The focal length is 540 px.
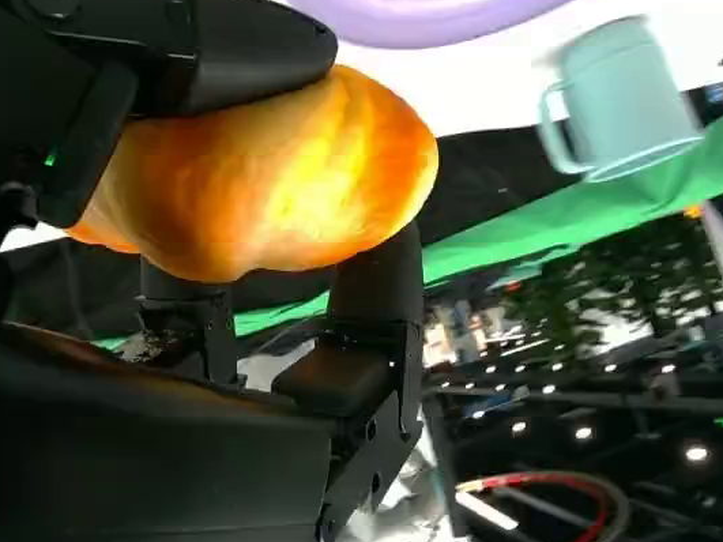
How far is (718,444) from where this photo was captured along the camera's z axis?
4.247m

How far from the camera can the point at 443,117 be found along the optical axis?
45.4 centimetres

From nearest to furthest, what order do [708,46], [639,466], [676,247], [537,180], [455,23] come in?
[455,23]
[708,46]
[537,180]
[676,247]
[639,466]

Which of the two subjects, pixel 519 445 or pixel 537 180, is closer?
pixel 537 180

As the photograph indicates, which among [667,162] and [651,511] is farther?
[651,511]

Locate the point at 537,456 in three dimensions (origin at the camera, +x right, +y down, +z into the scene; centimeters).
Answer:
(163.4, 174.1, 498.3)

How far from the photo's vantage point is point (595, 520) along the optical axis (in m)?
4.065

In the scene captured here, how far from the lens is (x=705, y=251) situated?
376.2 centimetres

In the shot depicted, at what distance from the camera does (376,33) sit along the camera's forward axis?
248 millimetres

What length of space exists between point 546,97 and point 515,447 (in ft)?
16.856

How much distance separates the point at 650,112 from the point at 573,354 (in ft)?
14.203

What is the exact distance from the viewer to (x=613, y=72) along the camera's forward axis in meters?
0.381

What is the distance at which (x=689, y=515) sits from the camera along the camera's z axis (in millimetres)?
3731

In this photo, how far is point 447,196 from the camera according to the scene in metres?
0.821

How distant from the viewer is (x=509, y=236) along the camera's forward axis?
88.4 cm

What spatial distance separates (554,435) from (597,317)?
1.500 m

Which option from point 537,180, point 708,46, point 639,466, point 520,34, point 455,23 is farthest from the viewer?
point 639,466

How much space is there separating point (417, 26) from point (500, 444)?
535.1 centimetres

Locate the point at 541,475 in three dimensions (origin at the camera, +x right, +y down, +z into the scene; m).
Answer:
(1.616, 1.854, 4.805)

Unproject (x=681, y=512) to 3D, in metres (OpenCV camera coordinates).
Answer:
(2.253, 1.710, 3.774)

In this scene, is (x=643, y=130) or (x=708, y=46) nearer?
(x=643, y=130)

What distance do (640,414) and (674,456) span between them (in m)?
0.411

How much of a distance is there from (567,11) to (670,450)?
5.161 metres
